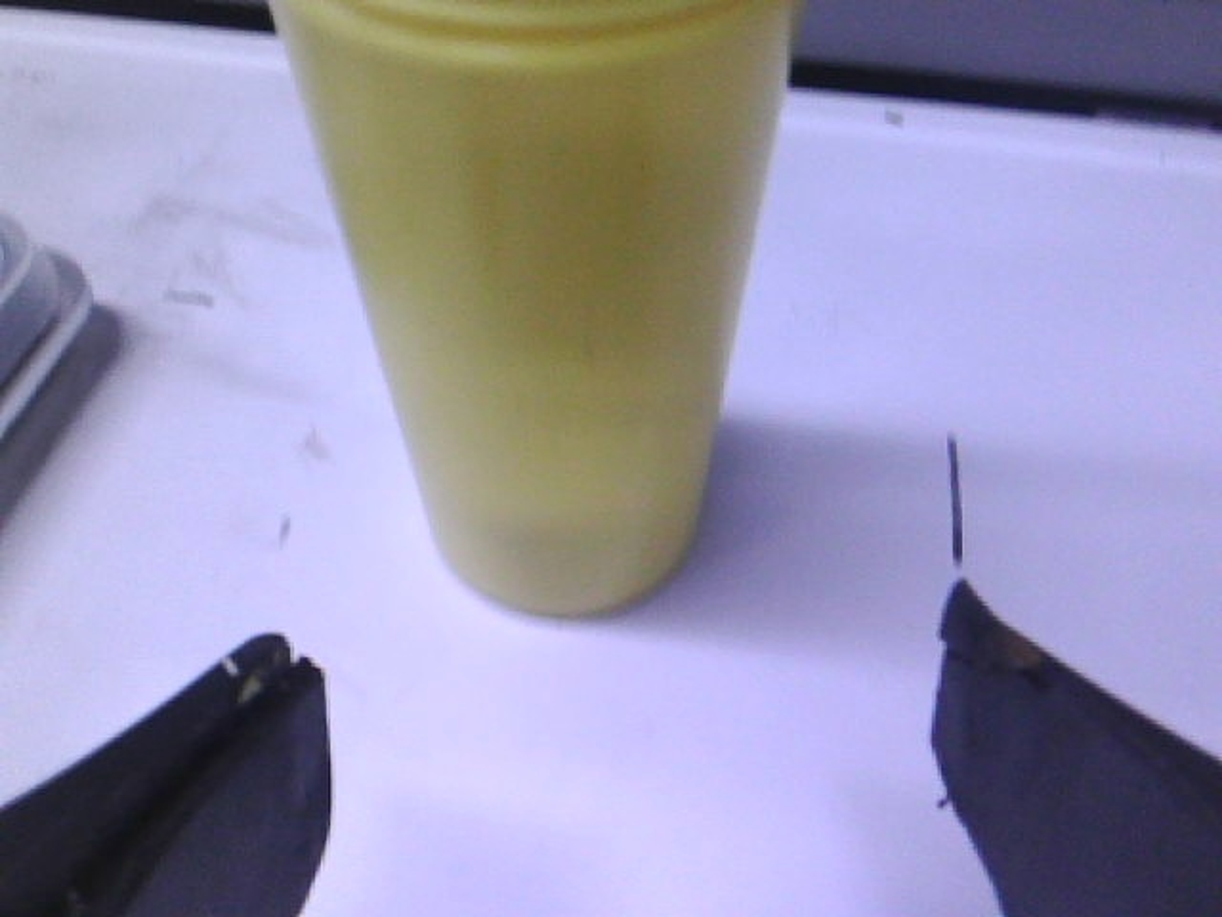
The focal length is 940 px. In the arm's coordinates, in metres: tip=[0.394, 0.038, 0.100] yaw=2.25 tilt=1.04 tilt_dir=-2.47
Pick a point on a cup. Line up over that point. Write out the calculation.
Cup: pixel (545, 163)
Spot straight below the gripper: (625, 873)
Error right in the image ≈ -0.009 m
Error up in the image ≈ 0.042 m
Image right, in the arm's axes = (cos(yaw), sin(yaw)) = (cos(2.25), sin(2.25)) = (-0.628, 0.778)
Image up, in the arm's axes = (-sin(yaw), cos(yaw)) = (-0.778, -0.628)
Move = error right × image right + error up × image up = -0.009 × (-0.628, 0.778) + 0.042 × (-0.778, -0.628) = (-0.027, -0.033) m
Goal = tip + move = (0.394, 0.038) + (-0.027, -0.033) = (0.367, 0.005) m
Length of the move = √((-0.027)² + (-0.033)²) = 0.043 m
Lined up before the move (within 0.02 m)? 0.043 ≥ 0.02, so no
